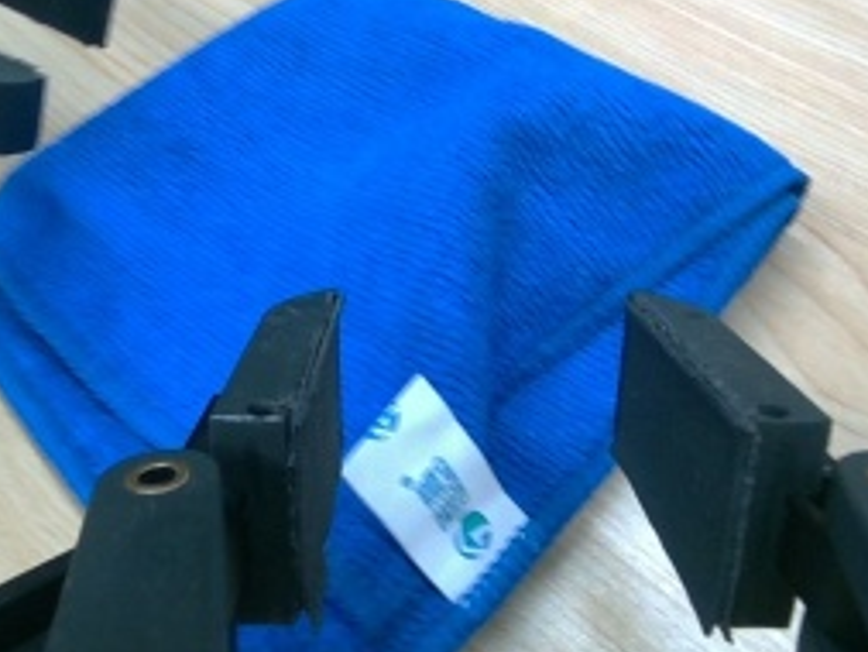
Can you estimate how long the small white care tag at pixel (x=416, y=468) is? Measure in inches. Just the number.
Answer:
1.3
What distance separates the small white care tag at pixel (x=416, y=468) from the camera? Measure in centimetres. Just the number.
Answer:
13.5
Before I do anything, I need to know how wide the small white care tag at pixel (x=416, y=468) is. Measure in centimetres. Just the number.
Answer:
2.2
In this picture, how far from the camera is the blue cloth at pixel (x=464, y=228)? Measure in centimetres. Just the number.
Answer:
15.5
